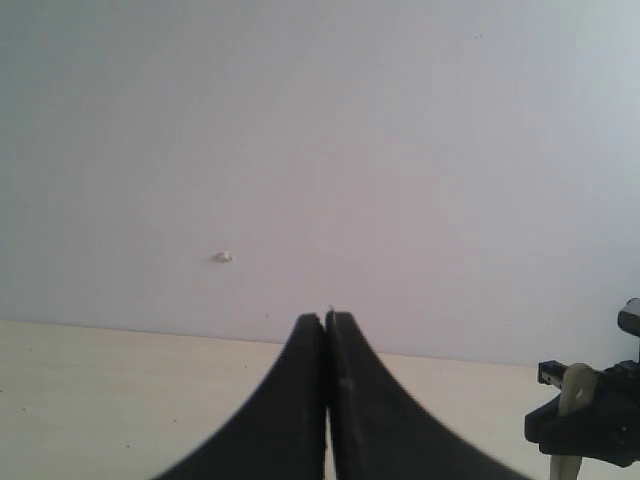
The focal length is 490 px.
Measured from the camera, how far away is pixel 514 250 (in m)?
0.844

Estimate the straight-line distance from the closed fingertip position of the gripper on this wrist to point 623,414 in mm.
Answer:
332

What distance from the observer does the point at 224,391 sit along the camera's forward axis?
23.63 inches

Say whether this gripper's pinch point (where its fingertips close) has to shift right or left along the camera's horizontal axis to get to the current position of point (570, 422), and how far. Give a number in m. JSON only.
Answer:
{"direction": "right", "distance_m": 0.183}

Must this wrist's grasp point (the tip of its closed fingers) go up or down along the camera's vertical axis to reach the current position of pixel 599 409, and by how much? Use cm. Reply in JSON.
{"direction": "down", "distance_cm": 10.6}

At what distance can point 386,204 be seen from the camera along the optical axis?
2.443 feet

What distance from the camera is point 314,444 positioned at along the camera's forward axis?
0.068m

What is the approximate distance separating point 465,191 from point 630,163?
31.1 centimetres

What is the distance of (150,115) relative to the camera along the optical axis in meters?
0.608

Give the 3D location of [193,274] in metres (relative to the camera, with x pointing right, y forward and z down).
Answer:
(-0.173, 0.686, 0.079)

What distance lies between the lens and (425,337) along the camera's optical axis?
0.847 meters

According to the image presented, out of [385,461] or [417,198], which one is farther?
[417,198]

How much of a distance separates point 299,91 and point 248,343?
0.375 m

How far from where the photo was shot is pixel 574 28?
0.758 m

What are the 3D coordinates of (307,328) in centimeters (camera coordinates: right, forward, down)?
(-0.2, 10.7, 2.4)

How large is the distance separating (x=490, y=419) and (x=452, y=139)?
40.9cm

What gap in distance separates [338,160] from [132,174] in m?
0.275

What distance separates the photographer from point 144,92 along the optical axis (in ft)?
1.960

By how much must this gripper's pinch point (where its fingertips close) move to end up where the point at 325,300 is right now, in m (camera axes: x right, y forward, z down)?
(0.010, 0.641, 0.096)

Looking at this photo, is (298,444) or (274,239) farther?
(274,239)

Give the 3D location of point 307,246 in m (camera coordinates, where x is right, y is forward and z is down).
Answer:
(-0.016, 0.726, 0.042)

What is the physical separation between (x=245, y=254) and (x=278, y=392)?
24.65 inches

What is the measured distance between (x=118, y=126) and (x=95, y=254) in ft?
0.549

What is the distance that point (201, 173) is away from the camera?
648 millimetres

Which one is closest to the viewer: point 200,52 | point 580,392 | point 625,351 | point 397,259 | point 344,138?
point 580,392

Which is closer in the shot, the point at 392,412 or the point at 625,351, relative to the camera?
the point at 392,412

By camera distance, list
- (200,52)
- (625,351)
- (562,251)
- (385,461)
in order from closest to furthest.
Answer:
(385,461) < (200,52) < (562,251) < (625,351)
